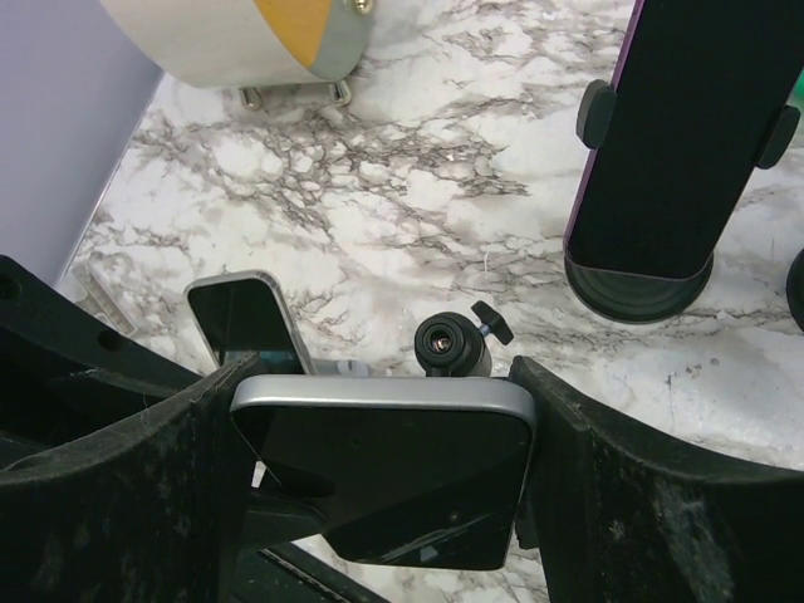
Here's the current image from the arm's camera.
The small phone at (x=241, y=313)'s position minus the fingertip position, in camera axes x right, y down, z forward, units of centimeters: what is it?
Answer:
[-10.8, -1.4, 19.3]
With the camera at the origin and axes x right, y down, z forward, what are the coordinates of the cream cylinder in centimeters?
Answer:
[-18.2, -24.0, 44.7]
